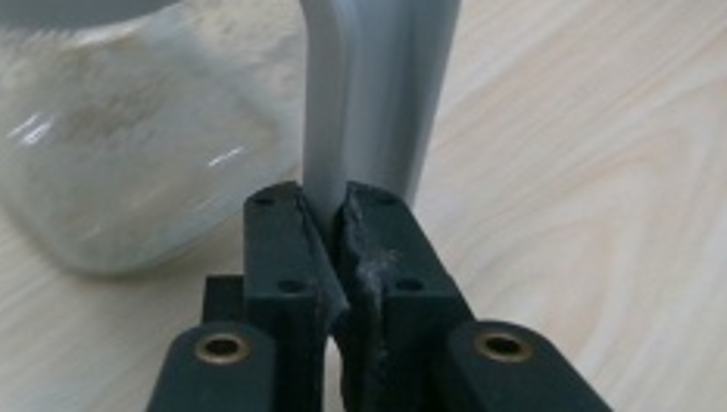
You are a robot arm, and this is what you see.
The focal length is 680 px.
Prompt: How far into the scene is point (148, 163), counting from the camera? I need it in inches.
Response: roughly 6.4in

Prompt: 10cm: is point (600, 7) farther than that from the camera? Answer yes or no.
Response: yes

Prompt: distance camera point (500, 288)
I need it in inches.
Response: roughly 6.2in

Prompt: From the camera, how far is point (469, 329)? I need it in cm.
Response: roughly 7.7cm

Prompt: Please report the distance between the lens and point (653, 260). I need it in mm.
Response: roughly 169mm

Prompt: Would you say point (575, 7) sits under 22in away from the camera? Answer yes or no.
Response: yes

